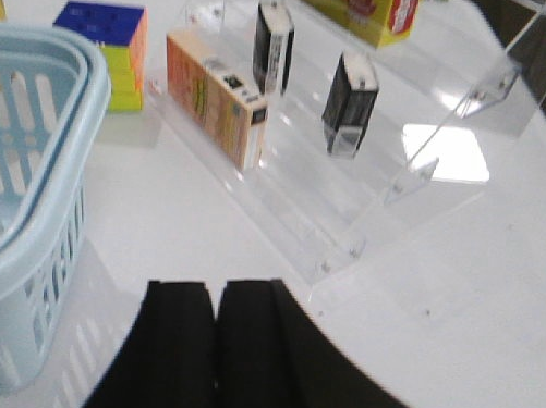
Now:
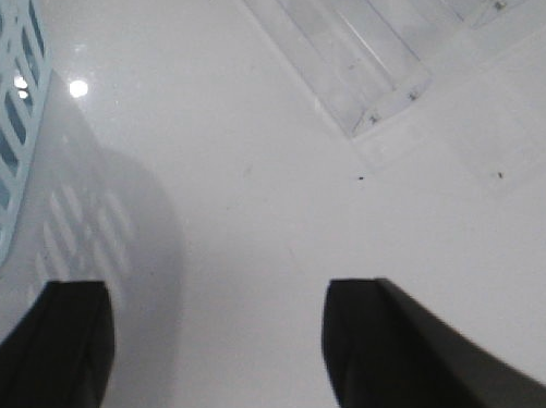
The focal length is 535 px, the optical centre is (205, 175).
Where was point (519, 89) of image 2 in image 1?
[434, 253]
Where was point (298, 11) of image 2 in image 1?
[267, 198]
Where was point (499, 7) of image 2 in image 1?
[398, 190]
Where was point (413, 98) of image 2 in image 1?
[354, 255]
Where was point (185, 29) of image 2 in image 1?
[185, 209]
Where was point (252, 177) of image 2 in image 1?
hidden
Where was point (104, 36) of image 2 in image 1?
[125, 213]
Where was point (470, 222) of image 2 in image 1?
[407, 349]
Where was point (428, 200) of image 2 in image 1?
[373, 332]
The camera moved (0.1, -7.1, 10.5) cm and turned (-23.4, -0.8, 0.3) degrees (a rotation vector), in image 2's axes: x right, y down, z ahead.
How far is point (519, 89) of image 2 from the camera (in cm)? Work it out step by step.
Same point in image 1: (434, 253)
Lens distortion: small
Without the rotation = (434, 253) rotated by (23.4, 0.8, -0.3) degrees = (449, 29)
Parallax in x = 449 - 519 = -70 px
Pixels from centre = 449 - 205 = 244 px
Depth = (focal length * move right - pixels from centre * move ahead) / parallax = (535 * 0.1 - 244 * 10.5) / (-70) = (53.5 - 2562) / (-70) = -2508.5 / (-70) = 35.8 cm
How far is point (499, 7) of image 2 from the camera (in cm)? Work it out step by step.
Same point in image 1: (398, 190)
Lens distortion: small
Without the rotation = (398, 190) rotated by (23.4, 0.8, -0.3) degrees = (421, -41)
Parallax in x = 421 - 499 = -78 px
Pixels from centre = 421 - 205 = 216 px
Depth = (focal length * move right - pixels from centre * move ahead) / parallax = (535 * 0.1 - 216 * 10.5) / (-78) = (53.5 - 2268) / (-78) = -2214.5 / (-78) = 28.4 cm
